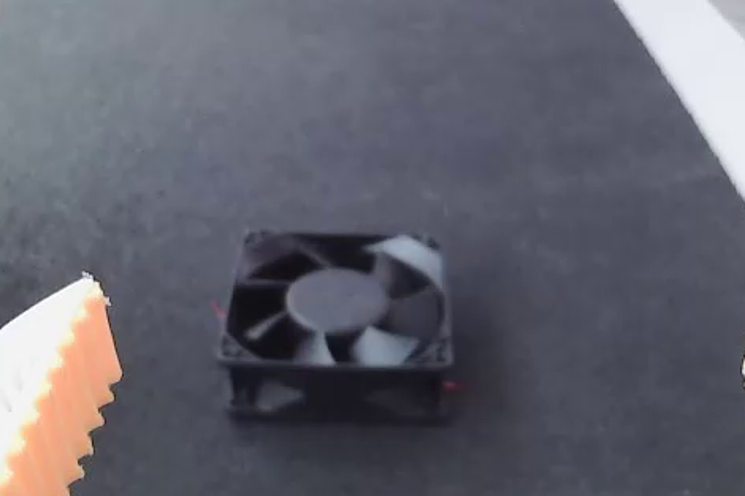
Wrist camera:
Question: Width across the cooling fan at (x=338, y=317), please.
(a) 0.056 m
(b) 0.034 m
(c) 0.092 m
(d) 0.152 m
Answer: (c) 0.092 m

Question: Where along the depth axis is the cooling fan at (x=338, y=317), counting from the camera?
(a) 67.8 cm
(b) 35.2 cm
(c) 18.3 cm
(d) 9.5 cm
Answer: (b) 35.2 cm

